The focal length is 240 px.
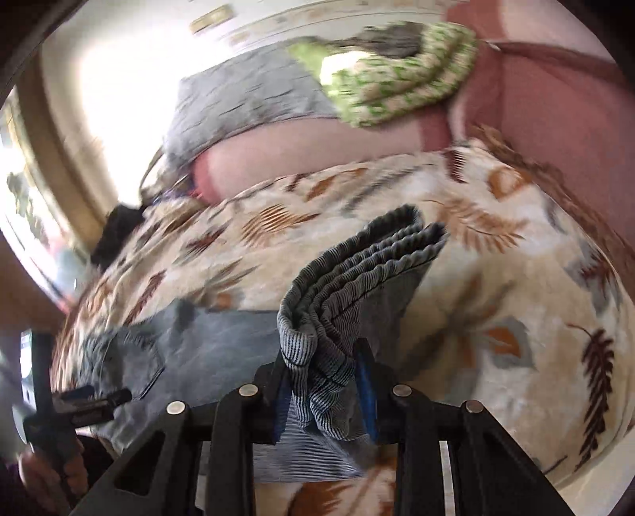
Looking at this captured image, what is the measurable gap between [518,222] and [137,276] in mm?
795

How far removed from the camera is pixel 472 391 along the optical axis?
168mm

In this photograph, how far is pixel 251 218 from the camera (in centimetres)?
51.0

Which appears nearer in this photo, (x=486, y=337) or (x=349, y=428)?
(x=349, y=428)

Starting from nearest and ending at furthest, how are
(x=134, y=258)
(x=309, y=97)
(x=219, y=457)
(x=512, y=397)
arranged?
(x=219, y=457) < (x=512, y=397) < (x=309, y=97) < (x=134, y=258)

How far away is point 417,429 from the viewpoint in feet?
0.184

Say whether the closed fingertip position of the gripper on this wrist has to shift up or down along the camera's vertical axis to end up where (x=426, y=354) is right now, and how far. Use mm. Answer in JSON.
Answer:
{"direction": "down", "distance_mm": 34}

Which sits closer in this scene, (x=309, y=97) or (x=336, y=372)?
(x=336, y=372)

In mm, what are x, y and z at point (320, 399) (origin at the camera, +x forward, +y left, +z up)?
(115, 1, -62)

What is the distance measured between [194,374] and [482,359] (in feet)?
1.032

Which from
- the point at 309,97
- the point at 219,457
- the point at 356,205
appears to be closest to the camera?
the point at 219,457

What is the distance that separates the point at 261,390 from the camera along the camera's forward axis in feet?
0.251

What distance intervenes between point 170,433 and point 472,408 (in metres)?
0.095

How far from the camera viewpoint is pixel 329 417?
11.9cm

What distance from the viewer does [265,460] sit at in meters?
0.166

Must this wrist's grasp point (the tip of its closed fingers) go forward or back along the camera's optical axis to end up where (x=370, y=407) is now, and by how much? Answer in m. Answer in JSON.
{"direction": "back", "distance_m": 0.058}

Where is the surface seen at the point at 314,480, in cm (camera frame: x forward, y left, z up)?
(15.0, 0.6, -16.4)

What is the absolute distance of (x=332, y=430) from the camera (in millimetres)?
119

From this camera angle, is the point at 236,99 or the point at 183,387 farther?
the point at 236,99

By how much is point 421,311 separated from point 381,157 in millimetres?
487

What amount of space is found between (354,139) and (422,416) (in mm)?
655

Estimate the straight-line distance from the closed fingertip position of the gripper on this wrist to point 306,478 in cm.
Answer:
13.0

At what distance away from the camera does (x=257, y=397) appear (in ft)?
0.237

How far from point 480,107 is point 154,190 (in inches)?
43.11

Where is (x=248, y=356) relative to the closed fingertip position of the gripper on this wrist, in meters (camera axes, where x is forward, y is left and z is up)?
(0.125, 0.083, -0.049)

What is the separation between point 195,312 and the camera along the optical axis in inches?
13.01

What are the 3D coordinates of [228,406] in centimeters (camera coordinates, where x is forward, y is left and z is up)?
(6.6, 3.0, -4.0)
